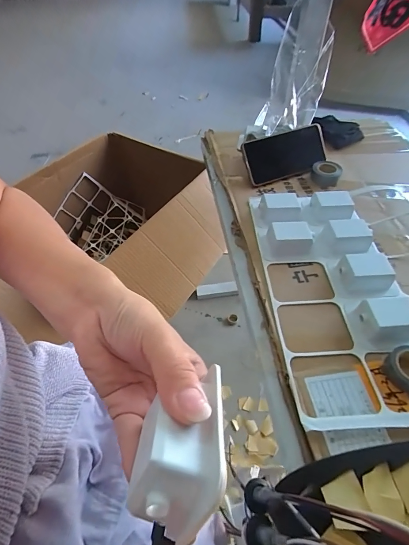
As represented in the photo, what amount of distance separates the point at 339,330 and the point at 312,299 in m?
0.05

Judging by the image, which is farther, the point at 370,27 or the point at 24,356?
the point at 370,27

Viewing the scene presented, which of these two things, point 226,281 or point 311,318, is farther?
point 226,281

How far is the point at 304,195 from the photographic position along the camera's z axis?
0.53 metres

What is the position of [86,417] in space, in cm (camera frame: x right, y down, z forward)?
(-11.2, 13.8, 29.0)

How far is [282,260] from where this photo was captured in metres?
0.43

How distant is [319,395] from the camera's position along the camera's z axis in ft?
1.03

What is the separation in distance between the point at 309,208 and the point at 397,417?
1.016ft

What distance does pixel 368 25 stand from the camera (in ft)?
6.71

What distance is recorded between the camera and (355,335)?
13.85 inches

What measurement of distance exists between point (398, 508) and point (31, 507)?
28.4 centimetres

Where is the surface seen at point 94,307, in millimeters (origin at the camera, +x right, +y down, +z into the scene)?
(-78, 25, 214)

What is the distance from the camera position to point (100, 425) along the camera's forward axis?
0.30m

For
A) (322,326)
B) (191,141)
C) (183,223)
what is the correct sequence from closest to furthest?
1. (322,326)
2. (183,223)
3. (191,141)

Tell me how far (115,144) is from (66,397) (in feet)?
2.91

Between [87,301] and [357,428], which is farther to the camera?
[357,428]

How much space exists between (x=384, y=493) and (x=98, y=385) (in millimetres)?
249

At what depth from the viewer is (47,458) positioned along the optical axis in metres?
0.24

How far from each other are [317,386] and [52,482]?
254mm

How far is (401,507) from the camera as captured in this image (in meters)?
0.25

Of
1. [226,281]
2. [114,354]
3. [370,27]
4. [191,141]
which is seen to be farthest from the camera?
[370,27]

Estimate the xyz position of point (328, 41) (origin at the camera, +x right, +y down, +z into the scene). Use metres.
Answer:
(0.227, -0.423, 0.557)

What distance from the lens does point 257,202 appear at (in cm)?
51.4
